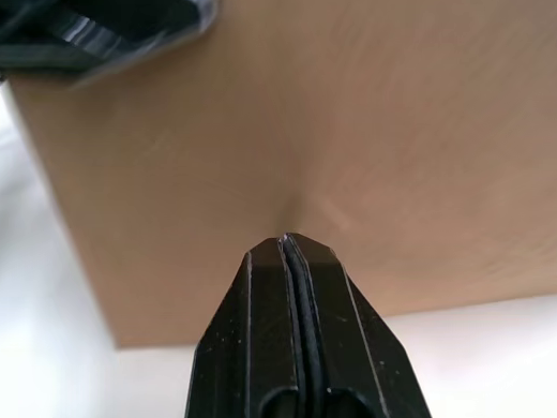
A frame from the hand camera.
Depth to the point at 44,2, please.
Answer: 7.8cm
Depth to the point at 284,252, please.
Answer: 8.1cm
Depth to the point at 281,298, please.
Answer: 6.8cm
